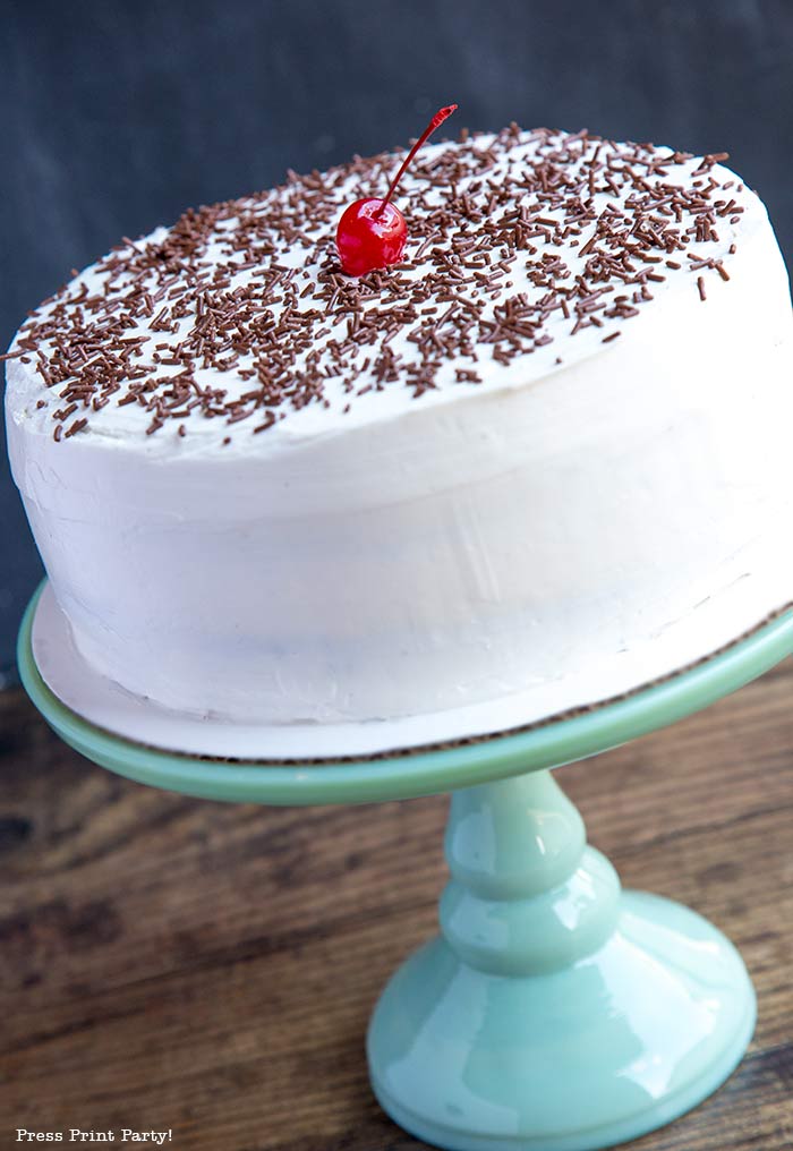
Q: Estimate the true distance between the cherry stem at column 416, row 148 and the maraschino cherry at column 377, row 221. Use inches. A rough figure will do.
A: 1
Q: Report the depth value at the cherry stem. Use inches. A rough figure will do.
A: 25
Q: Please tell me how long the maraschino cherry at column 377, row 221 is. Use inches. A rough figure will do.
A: 2
